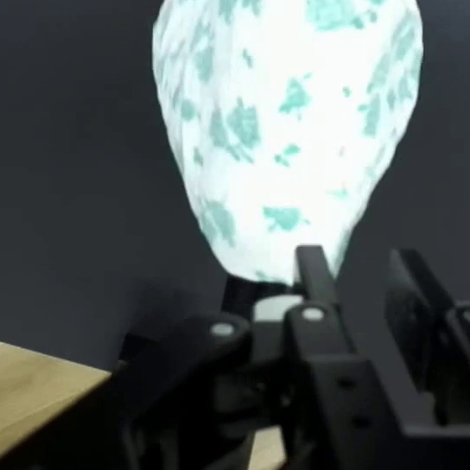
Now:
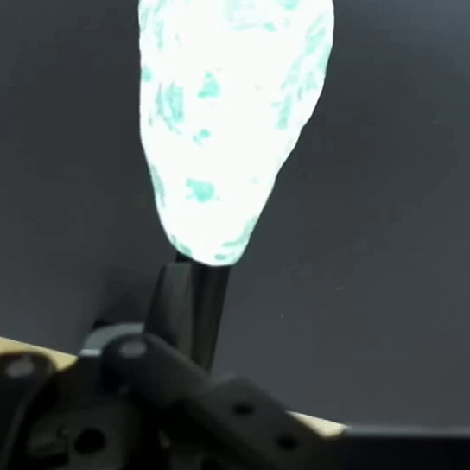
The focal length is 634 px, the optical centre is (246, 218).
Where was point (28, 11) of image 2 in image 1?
[67, 16]
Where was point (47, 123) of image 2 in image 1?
[84, 130]
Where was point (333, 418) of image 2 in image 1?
hidden
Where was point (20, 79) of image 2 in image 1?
[57, 86]
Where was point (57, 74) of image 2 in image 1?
[95, 81]
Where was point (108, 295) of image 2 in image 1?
[140, 309]
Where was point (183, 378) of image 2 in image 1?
on the gripper
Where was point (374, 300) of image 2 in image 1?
hidden
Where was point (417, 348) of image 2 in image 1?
hidden
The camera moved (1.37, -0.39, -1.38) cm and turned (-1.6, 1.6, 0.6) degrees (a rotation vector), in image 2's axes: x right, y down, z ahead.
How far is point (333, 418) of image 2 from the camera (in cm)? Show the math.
In image 1: hidden, so can't triangulate
Depth ≈ 52.5 cm
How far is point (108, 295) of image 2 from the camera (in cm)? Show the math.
In image 1: (140, 309)
Lens distortion: small
With the camera's turn undone = (140, 309) rotated by (1.6, -1.6, -0.6) degrees = (123, 293)
Parallax in x = 123 − 108 = 15 px
Pixels from centre = 123 − 246 = -123 px
Depth = (focal length × move right − pixels from centre × move ahead) / parallax = (634 × 1.37 − (-123) × (-1.38)) / 15 = (868.58 − 169.74) / 15 = 698.84 / 15 = 46.6 cm
